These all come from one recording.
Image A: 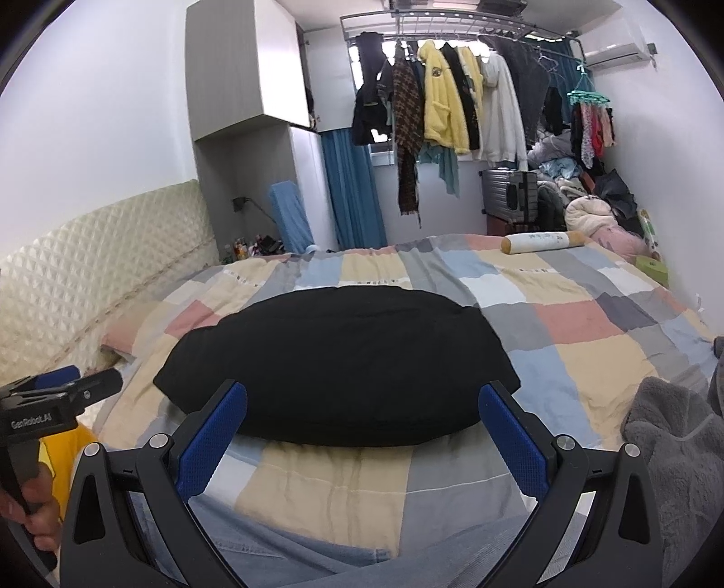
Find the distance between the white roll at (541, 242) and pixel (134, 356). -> 143.0 cm
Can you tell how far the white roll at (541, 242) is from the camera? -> 87.5 cm
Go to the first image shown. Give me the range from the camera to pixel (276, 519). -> 26.6 cm
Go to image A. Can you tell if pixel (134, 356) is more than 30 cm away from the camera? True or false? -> true
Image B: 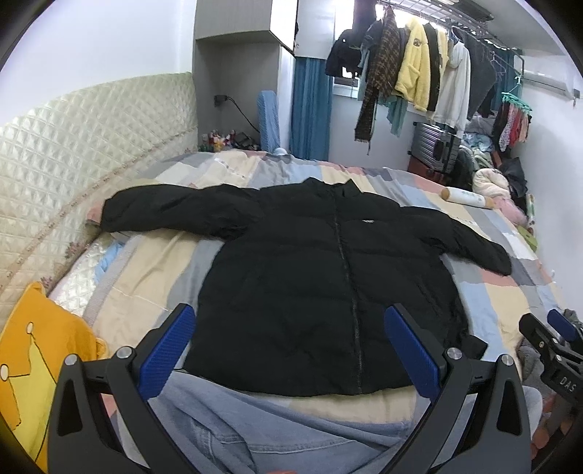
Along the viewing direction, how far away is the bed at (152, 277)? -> 44.6 cm
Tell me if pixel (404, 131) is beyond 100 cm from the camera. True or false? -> true
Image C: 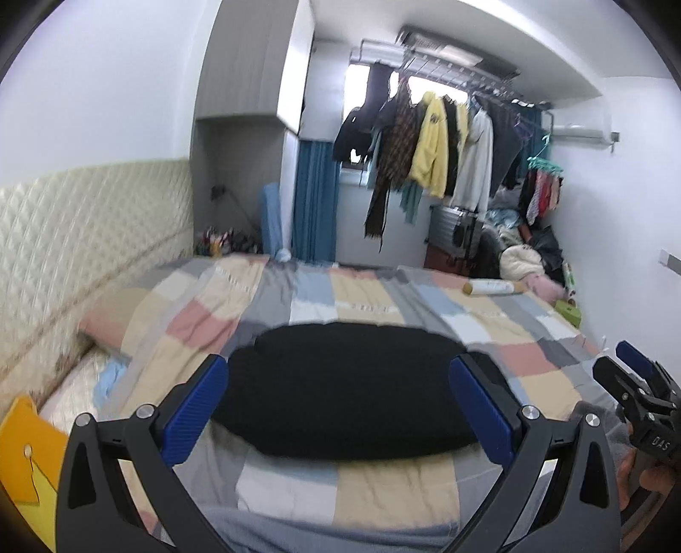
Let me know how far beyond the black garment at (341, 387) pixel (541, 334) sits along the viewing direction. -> 41.0 cm
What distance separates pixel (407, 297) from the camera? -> 102.8 cm
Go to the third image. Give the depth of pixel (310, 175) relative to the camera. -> 219.0 cm
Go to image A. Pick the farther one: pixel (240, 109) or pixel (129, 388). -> pixel (240, 109)
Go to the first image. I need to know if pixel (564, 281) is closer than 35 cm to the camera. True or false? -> false
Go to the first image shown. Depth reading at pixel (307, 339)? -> 38.8 cm
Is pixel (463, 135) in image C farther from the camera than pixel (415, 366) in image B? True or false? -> true
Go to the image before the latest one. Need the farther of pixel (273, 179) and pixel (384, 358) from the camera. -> pixel (273, 179)
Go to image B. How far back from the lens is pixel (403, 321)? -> 8.8 cm
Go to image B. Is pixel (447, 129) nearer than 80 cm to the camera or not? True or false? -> false
